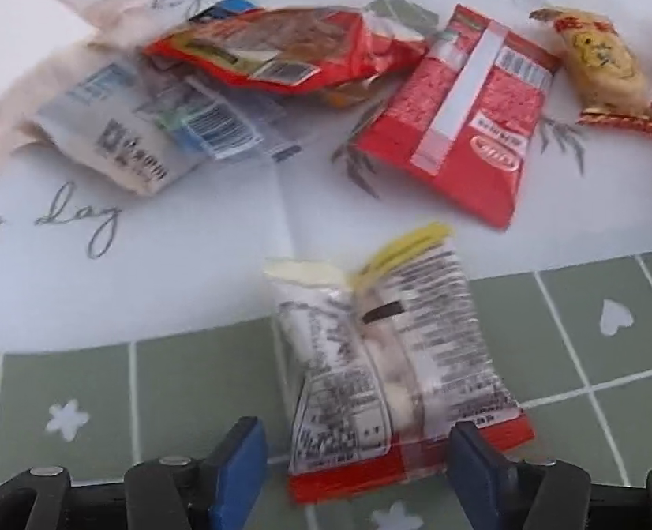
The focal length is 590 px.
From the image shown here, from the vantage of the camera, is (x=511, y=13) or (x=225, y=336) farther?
(x=511, y=13)

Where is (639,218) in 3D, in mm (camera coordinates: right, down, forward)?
(129, -20, 218)

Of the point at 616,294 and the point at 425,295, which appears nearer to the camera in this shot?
the point at 425,295

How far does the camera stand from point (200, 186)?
230mm

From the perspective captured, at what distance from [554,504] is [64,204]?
0.697 ft

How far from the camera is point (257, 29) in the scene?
0.233 m

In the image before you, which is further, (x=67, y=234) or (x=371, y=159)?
(x=371, y=159)

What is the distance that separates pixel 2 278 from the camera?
19.7 cm

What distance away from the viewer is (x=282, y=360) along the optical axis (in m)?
0.182

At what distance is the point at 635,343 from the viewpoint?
0.598 feet

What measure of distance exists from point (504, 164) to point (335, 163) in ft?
0.220

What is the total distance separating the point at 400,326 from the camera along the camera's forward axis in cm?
15.9

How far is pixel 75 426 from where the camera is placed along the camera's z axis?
6.55 inches

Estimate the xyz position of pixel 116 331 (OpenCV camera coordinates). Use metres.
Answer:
(-0.070, 0.022, 0.189)

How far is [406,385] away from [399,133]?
0.347 ft

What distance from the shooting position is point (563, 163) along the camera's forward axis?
237 millimetres

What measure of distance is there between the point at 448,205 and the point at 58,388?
15.4 cm
